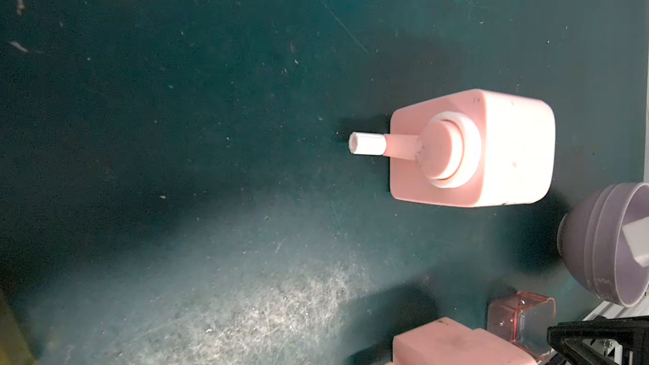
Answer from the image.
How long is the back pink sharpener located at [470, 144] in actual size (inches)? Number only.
4.4
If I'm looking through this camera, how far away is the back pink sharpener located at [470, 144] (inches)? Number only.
5.5
